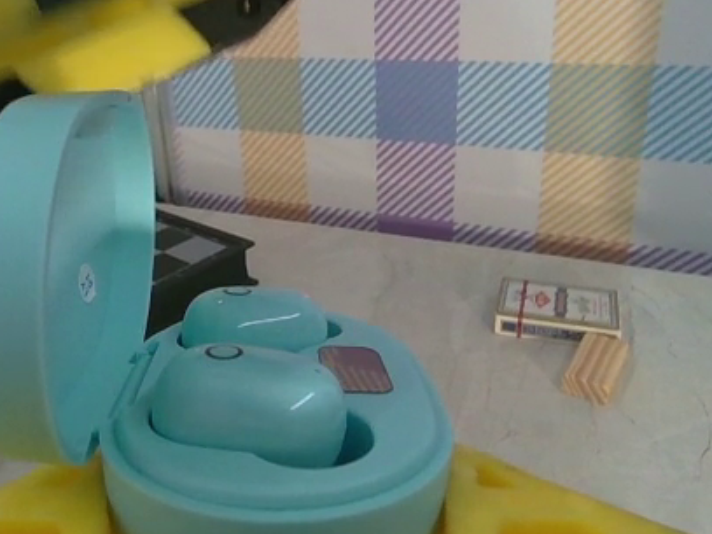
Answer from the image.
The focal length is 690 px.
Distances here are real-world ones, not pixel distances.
Now find how far point <709, 331> is from point <450, 506>.
~21.5 inches
If I drew a straight line from point <669, 464> to point <224, 98>, how long would it be?
~23.7 inches
Of point <172, 125> and point <41, 421>, is the latter farther from the camera?
no
Can you tell how far point <669, 464> is from the camera?
~16.9 inches
Guess how far point <224, 98> is from the lens.
~31.9 inches
In this picture, how far from the camera is point <450, 506>?
~2.8 inches
